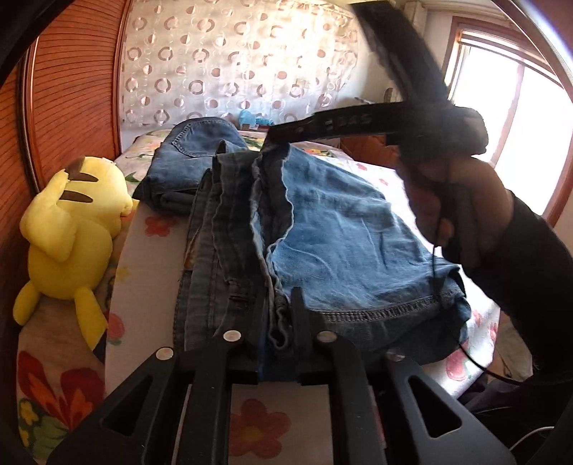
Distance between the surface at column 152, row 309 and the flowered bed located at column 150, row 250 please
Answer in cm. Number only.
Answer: 6.9
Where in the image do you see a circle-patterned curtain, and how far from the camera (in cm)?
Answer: column 233, row 64, 141.5 centimetres
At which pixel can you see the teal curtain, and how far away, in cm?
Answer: No teal curtain in this image.
